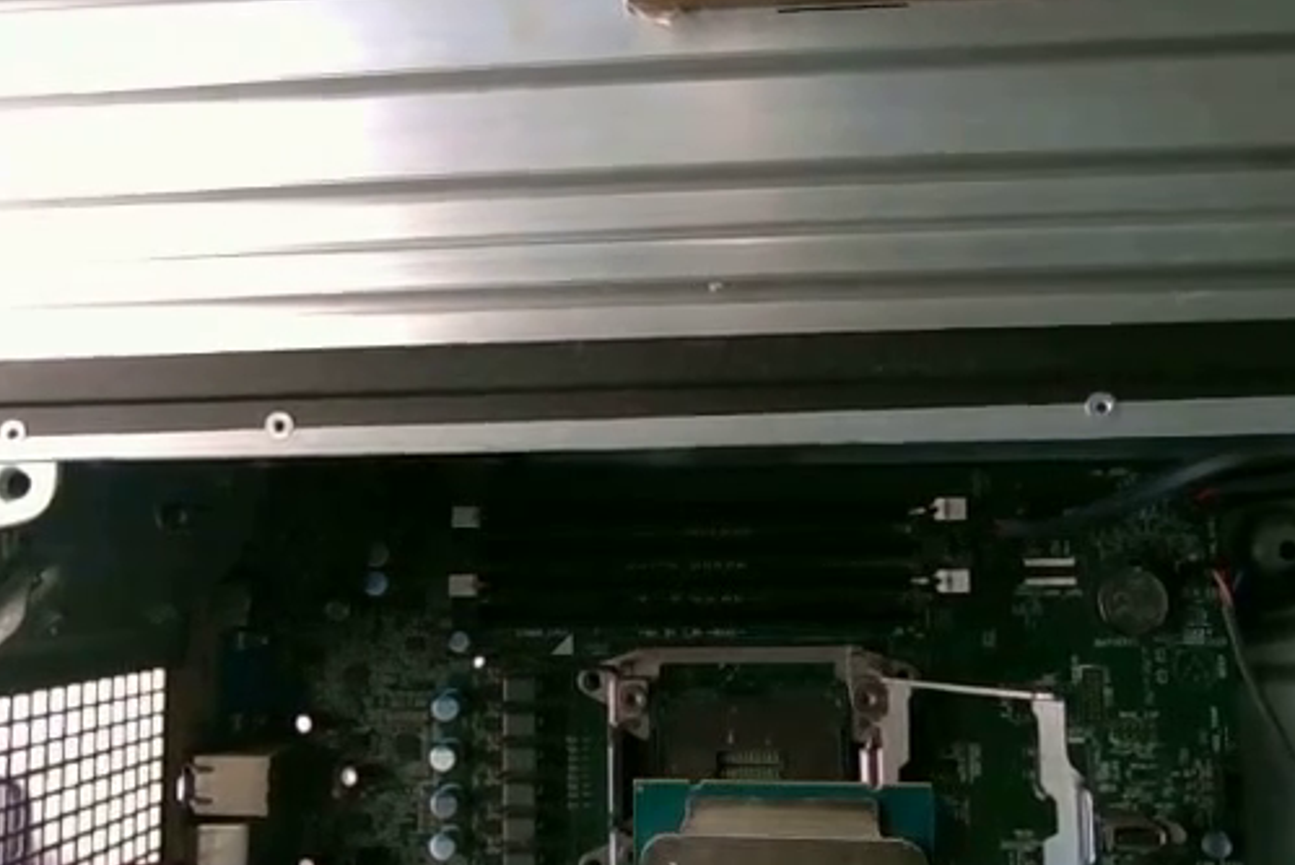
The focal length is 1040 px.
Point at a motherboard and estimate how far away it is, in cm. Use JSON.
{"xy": [442, 619], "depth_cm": 32.1}
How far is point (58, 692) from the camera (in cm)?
24.4
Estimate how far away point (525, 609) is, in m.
0.318
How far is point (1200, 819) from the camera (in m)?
0.297
